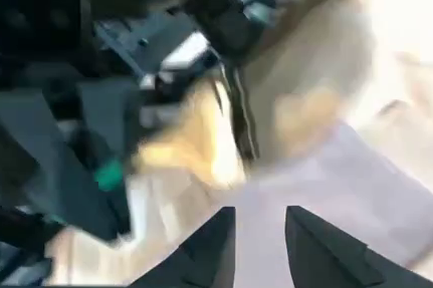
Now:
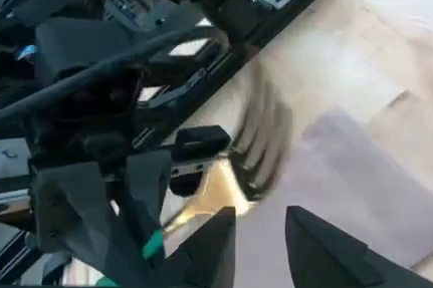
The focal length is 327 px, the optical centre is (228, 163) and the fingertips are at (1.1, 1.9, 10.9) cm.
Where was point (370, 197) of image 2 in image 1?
[366, 197]
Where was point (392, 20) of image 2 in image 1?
[378, 35]
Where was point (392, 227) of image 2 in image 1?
[388, 224]
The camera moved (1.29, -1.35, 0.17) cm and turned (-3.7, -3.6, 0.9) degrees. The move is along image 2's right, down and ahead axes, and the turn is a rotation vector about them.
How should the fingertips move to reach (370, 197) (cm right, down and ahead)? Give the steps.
In image 1: (366, 197)
Lens distortion: small
With the camera's turn undone = (366, 197) rotated by (3.7, 3.6, -0.9) degrees = (391, 174)
Parallax in y = 174 - 197 = -23 px
Pixels from centre = 174 - 163 = 11 px
Depth = (focal length · move down - pixels from centre · move ahead) / parallax = (327 · (-1.35) - 11 · 0.17) / (-23) = (-441.45 - 1.87) / (-23) = -443.32 / (-23) = 19.3 cm
Right of the camera = (x - centre x) · depth / focal length = (370 - 228) · 19.3 / 327 = 8.4 cm
Down from the camera = (y - centre y) · depth / focal length = (197 - 163) · 19.3 / 327 = 2.0 cm
Offset = (right, down, depth) - fingertips = (8.4, 2.0, 19.3) - (1.1, 1.9, 10.9) = (7.3, 0.1, 8.4) cm
Between the fingers? no
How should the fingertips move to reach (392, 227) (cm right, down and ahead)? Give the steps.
In image 1: (388, 224)
Lens distortion: small
With the camera's turn undone = (388, 224) rotated by (3.7, 3.6, -0.9) degrees = (413, 201)
Parallax in y = 201 - 227 = -26 px
Pixels from centre = 201 - 163 = 38 px
Depth = (focal length · move down - pixels from centre · move ahead) / parallax = (327 · (-1.35) - 38 · 0.17) / (-26) = (-441.45 - 6.46) / (-26) = -447.91 / (-26) = 17.2 cm
Right of the camera = (x - centre x) · depth / focal length = (392 - 228) · 17.2 / 327 = 8.6 cm
Down from the camera = (y - centre y) · depth / focal length = (227 - 163) · 17.2 / 327 = 3.4 cm
Offset = (right, down, depth) - fingertips = (8.6, 3.4, 17.2) - (1.1, 1.9, 10.9) = (7.5, 1.5, 6.3) cm
Between the fingers? no
